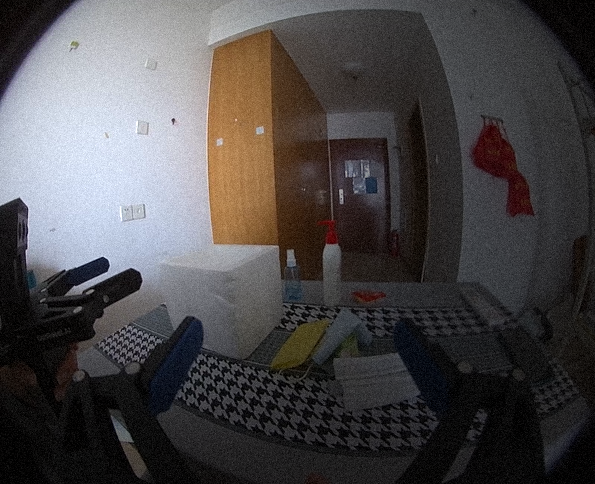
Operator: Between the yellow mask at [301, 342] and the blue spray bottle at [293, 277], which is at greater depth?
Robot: The blue spray bottle.
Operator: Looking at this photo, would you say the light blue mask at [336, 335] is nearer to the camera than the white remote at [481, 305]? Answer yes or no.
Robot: Yes.
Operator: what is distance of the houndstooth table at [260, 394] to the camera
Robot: Roughly 266 millimeters.
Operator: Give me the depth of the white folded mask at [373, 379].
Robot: Roughly 258 millimeters.
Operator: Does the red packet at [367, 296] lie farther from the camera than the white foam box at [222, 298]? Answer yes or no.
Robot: Yes.
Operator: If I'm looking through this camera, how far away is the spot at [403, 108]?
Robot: Roughly 2347 millimeters.
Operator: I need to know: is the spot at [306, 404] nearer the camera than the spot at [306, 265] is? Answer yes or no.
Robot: Yes.
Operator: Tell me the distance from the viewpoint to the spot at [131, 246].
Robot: Roughly 1041 millimeters.
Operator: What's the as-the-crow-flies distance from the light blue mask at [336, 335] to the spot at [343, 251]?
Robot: Roughly 3796 millimeters.
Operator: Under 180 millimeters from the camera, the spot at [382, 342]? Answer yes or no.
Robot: No.
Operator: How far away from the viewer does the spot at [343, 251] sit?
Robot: Roughly 4026 millimeters.
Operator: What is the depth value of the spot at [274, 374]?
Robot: Roughly 307 millimeters.
